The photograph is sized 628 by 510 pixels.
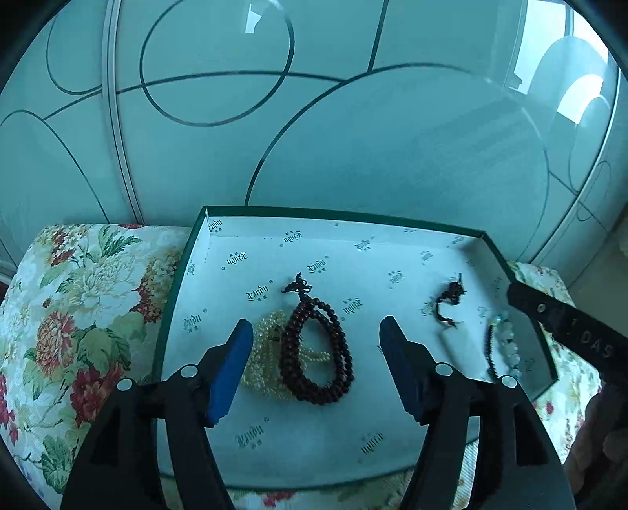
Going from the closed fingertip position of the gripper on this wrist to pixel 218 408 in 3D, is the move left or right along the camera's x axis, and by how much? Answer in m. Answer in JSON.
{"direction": "left", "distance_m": 0.034}

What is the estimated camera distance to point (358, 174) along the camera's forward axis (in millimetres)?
241

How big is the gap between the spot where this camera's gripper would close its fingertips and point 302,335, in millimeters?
43

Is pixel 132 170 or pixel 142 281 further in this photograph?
pixel 132 170

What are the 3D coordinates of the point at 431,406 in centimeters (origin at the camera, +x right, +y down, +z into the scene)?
(3.7, 4.6, 6.0)

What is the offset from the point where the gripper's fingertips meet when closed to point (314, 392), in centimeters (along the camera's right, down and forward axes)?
(-0.1, 4.4, 0.1)

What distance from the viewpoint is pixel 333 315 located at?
17.1cm

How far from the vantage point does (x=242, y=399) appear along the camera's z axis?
0.131m

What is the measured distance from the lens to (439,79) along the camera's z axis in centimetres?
15.8

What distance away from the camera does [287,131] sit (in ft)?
0.667

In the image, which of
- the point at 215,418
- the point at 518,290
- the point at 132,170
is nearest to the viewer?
the point at 215,418

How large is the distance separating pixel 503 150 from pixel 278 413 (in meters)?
0.355

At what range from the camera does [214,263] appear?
0.201 m

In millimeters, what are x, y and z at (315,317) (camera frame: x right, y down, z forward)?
(-1, 40, 169)

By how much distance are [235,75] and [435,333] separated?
0.290 metres

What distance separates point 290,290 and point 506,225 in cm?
35.4

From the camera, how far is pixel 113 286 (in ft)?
0.534

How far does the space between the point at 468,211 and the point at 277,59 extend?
293mm

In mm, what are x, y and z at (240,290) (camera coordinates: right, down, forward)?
(-62, 23, 188)

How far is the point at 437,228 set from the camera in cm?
24.8

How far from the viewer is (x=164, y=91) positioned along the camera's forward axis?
151 millimetres

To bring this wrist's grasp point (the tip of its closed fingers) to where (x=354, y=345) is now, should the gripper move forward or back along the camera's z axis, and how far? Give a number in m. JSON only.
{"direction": "forward", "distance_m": 0.041}

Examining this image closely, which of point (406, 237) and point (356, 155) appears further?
point (406, 237)

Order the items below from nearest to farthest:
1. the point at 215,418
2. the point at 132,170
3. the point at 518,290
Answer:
the point at 215,418
the point at 518,290
the point at 132,170

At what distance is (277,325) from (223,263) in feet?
0.272

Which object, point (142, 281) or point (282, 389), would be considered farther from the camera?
point (142, 281)

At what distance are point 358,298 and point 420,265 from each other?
89 mm
